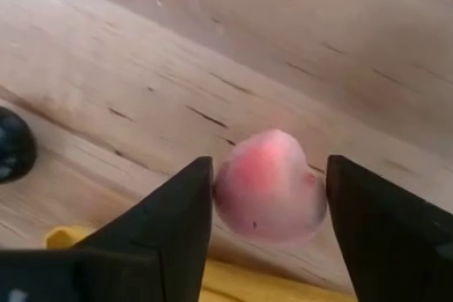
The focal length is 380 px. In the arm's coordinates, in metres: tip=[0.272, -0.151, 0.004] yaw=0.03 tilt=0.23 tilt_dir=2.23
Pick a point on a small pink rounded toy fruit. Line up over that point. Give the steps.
Small pink rounded toy fruit: at (269, 191)
Where the gripper would land: (275, 171)
Gap right in the image ≈ -0.001 m
Gap up in the image ≈ -0.001 m
Image right, in the arm's axes = (cos(yaw), sin(yaw)) = (cos(0.03), sin(0.03)) = (1.000, 0.030)
Image up, in the arm's axes = (-sin(yaw), cos(yaw)) = (-0.030, 1.000)
Move = gap right * image right + gap up * image up = -0.001 * (1.000, 0.030) + (-0.001) * (-0.030, 1.000) = (-0.001, -0.001) m
Goal = tip + move = (0.272, -0.151) + (-0.001, -0.001) = (0.271, -0.152) m
Distance to move = sqrt((-0.001)^2 + (-0.001)^2) = 0.001 m
Lined up to begin with (within 0.02 m)? 0.001 < 0.02, so yes
